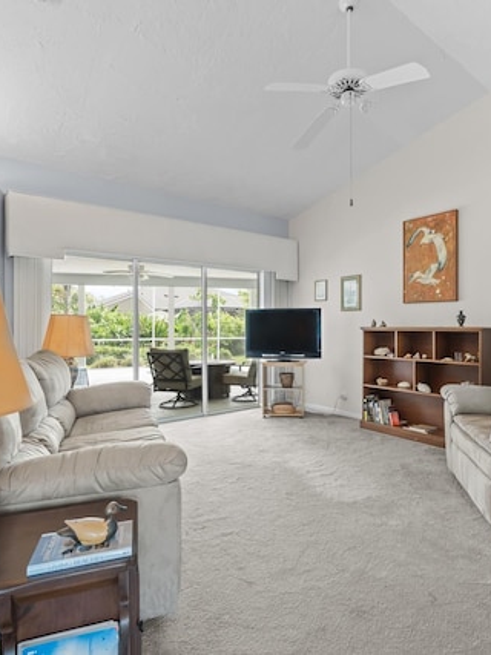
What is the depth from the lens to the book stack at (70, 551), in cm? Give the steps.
Opposite edges: (30, 557), (133, 538)
Actual size parallel to the image plane ≈ 28.3 cm
Apparent size = sqrt((133 - 30)^2 + (557 - 538)^2) = 105 px
Focal length ≈ 410 px
Depth = focal length * actual size / apparent size = 410 * 28.3 / 105 = 110.5 cm
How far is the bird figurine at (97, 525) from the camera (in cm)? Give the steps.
Opposite edges: (61, 535), (127, 506)
Actual size parallel to the image plane ≈ 20.2 cm
Apparent size = sqrt((127 - 61)^2 + (535 - 506)^2) = 72 px
Depth = focal length * actual size / apparent size = 410 * 20.2 / 72 = 115.0 cm
